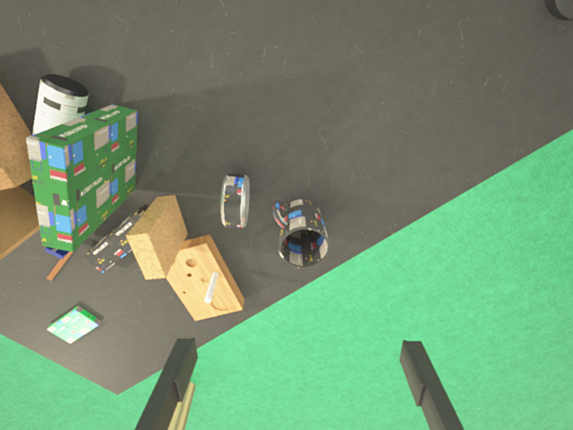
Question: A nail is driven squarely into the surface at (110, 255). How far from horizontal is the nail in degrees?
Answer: 90 degrees

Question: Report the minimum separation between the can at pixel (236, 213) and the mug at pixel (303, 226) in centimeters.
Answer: 4.2 centimeters

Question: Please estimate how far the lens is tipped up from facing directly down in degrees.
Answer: 30 degrees

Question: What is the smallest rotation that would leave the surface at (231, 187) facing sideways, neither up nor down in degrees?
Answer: 34 degrees

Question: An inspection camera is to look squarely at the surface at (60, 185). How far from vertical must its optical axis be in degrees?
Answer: 0 degrees

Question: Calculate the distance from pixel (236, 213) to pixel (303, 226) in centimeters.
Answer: 10.1 centimeters

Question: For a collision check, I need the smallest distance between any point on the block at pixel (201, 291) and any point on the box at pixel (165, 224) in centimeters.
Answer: 1.3 centimeters

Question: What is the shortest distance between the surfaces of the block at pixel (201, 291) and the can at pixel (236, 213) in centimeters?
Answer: 7.0 centimeters

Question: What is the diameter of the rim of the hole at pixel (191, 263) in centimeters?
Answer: 2.1 centimeters

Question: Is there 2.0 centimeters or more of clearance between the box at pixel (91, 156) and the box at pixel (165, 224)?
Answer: Yep

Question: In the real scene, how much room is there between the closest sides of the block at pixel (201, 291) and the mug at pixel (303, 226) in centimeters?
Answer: 13.8 centimeters

